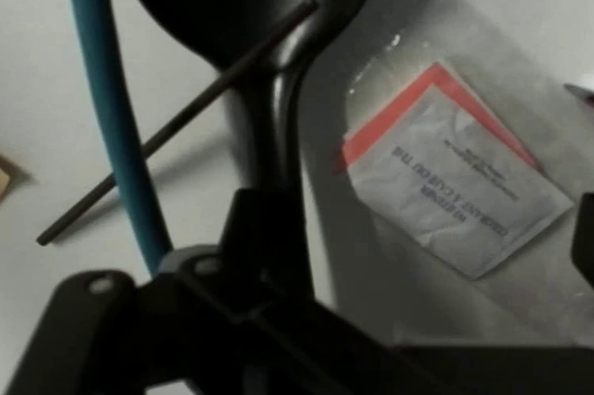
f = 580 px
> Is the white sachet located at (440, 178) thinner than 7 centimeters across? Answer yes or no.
yes
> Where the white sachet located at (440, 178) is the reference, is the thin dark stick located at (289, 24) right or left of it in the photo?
left
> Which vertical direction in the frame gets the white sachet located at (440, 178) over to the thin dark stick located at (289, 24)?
up
